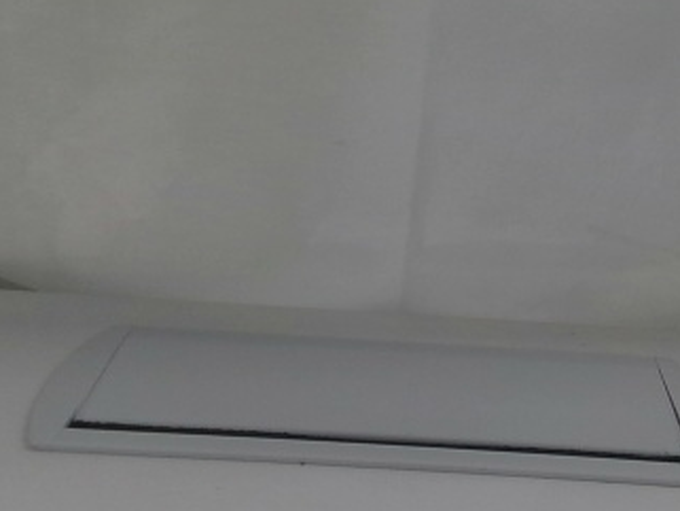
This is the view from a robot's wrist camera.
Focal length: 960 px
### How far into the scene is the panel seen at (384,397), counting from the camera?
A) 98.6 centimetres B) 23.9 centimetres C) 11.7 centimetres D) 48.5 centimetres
D

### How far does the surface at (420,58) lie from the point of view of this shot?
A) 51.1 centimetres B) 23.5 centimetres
A

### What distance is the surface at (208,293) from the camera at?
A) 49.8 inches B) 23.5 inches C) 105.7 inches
B

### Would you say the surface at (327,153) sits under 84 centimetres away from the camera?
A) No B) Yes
B

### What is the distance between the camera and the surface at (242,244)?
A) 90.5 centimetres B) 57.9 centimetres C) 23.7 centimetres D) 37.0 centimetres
B

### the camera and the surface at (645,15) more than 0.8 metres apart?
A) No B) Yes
A

